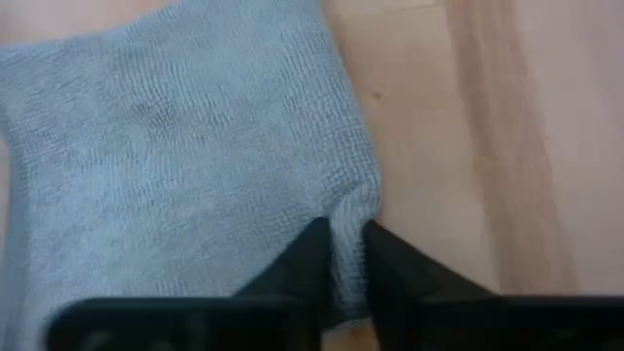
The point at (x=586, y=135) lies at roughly 10.7 cm from the camera.
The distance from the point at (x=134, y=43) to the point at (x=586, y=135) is 18.3 cm.
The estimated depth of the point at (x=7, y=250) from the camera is 13.1 cm.
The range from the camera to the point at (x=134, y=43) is 14.1 cm.
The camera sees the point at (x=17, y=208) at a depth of 13.5 cm.
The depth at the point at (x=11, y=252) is 13.0 cm.
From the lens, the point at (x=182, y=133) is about 12.9 cm away.
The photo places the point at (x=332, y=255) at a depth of 9.5 cm.
